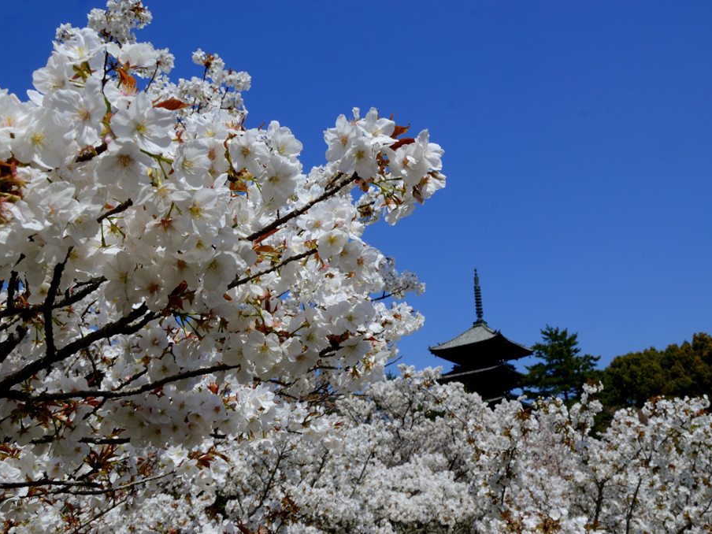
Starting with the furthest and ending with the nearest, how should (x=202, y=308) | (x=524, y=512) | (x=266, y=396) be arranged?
(x=524, y=512) → (x=266, y=396) → (x=202, y=308)

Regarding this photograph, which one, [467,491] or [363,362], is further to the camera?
[467,491]

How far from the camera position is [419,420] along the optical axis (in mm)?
12264

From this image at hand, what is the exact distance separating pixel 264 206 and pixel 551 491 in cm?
938

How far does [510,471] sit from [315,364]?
15.1ft

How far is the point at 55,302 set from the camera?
169 centimetres

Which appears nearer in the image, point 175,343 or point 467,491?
point 175,343

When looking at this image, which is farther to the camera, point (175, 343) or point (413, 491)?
point (413, 491)

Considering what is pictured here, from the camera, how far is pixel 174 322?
195 centimetres

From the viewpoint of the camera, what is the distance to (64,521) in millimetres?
3320

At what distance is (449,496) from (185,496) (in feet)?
15.0

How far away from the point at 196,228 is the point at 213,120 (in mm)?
384

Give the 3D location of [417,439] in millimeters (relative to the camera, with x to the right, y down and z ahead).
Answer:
(1638, 4554, 12062)

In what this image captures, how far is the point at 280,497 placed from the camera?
5719mm

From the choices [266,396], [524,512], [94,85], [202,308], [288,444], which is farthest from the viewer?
[288,444]

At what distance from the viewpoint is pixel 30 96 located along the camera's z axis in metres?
1.06

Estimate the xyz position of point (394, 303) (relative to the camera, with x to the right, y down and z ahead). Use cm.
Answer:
(42, 40, 504)

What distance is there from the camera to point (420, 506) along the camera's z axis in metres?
7.91

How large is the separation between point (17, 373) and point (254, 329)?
775 mm

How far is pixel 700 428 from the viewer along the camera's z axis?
717 cm

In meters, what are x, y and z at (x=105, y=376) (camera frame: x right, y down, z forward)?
(-1.40, 0.61, 2.57)

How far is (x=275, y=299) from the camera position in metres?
1.79

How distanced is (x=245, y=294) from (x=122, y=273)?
437mm
